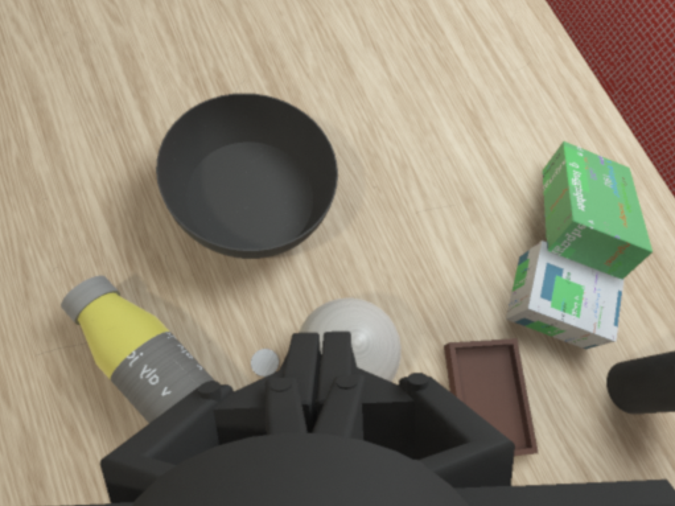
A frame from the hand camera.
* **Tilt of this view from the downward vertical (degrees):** 21
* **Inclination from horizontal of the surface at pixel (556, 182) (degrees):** 90
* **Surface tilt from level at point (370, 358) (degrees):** 22
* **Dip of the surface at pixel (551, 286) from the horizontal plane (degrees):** 0
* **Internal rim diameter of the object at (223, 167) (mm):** 113
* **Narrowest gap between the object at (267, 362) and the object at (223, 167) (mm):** 60
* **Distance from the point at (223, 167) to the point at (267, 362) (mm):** 145
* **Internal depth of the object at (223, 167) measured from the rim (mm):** 41
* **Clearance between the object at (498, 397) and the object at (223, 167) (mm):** 122
